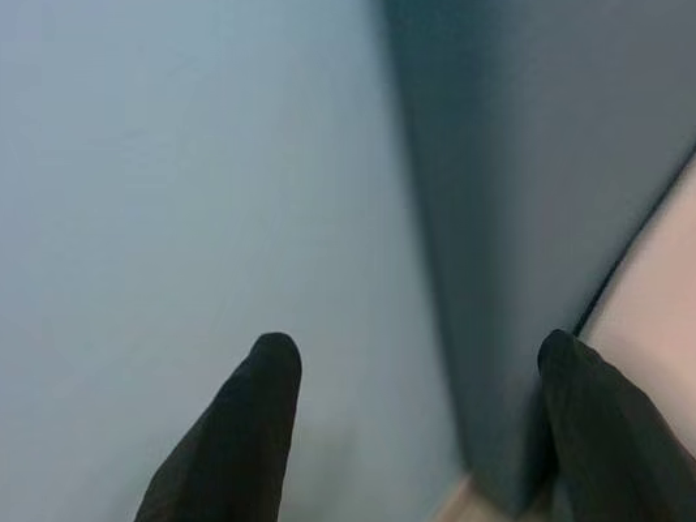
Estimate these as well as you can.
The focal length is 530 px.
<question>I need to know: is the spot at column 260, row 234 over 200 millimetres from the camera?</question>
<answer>Yes</answer>
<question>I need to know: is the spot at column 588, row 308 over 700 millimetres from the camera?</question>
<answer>No</answer>
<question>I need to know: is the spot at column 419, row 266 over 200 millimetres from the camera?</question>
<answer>Yes</answer>
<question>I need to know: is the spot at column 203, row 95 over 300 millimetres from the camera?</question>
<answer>No</answer>
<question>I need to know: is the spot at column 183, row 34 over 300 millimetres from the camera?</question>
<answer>No</answer>
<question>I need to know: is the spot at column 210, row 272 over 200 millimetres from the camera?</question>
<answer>Yes</answer>
